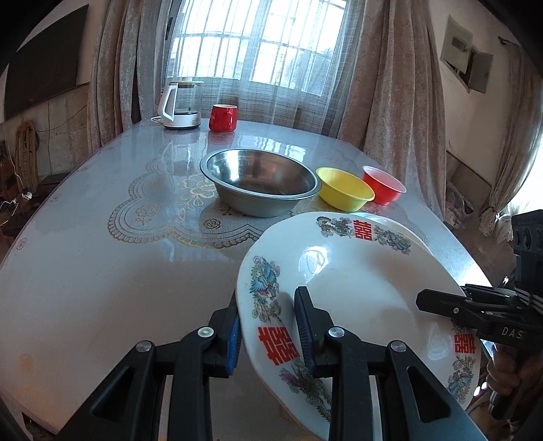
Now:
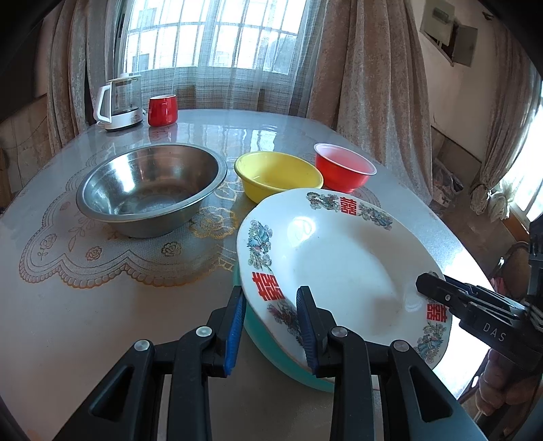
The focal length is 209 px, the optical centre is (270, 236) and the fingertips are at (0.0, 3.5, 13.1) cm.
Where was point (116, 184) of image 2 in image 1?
[226, 171]
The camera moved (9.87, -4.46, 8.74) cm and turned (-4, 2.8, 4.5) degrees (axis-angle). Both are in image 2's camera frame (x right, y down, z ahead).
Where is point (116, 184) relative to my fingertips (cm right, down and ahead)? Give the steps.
Same point in image 1: (226, 171)
Lens distortion: too large to triangulate
Estimated depth: about 20.4 cm
Right of the camera: about -19.3 cm
Down from the camera: about -6.6 cm
Offset = (right, down, depth) - fingertips = (-19.3, -6.6, 20.4) - (0.0, 3.5, 13.1) = (-19.3, -10.1, 7.3) cm
Is that point where the fingertips would close? no
